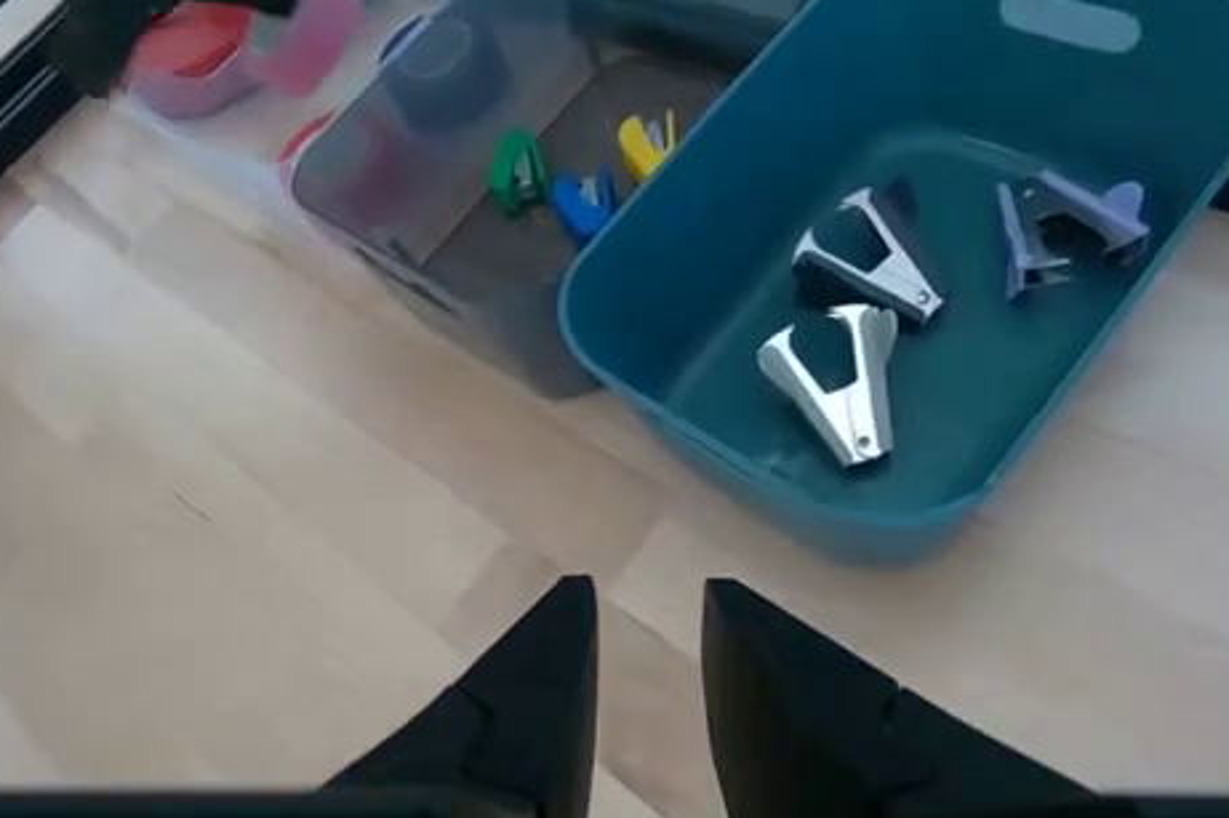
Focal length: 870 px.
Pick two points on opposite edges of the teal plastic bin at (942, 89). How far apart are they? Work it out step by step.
Actual size: about 15.3 cm
Opposite edges: (755, 64), (1103, 342)
Size in pixels = sqrt((1103 - 755)^2 + (342 - 64)^2) = 445 px
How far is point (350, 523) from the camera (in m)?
0.366
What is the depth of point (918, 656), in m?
0.276
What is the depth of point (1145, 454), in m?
0.282
